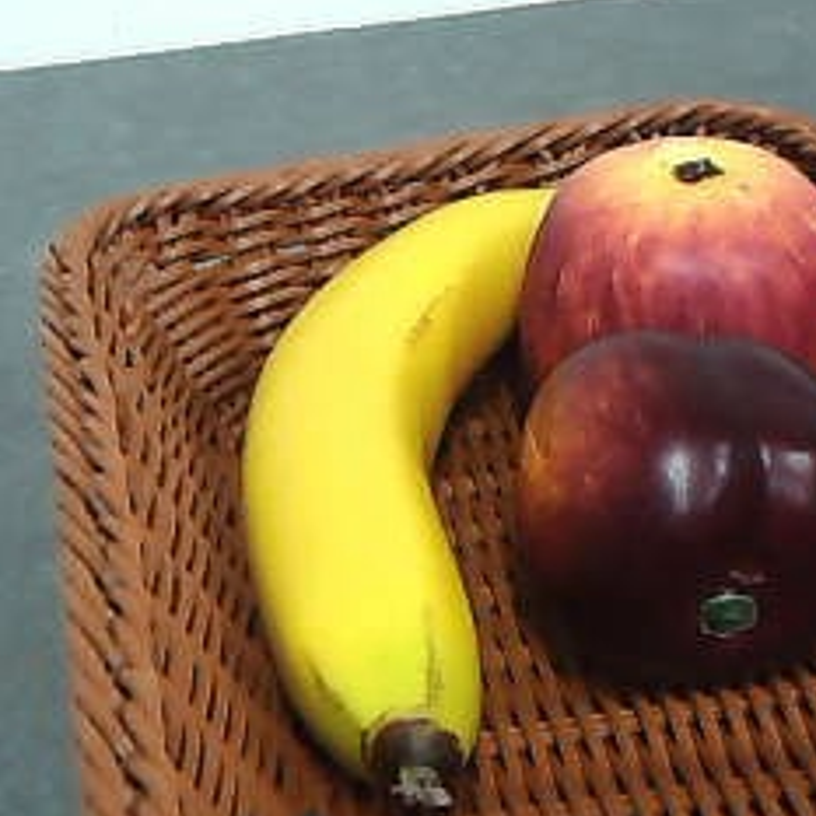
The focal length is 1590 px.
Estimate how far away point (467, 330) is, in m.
0.358
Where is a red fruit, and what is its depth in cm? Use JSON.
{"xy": [705, 523], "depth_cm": 27.1}
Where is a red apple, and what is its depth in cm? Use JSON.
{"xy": [674, 232], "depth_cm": 31.8}
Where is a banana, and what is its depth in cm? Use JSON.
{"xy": [362, 593], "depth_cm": 26.8}
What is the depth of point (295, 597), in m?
0.273
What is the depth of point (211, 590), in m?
0.294
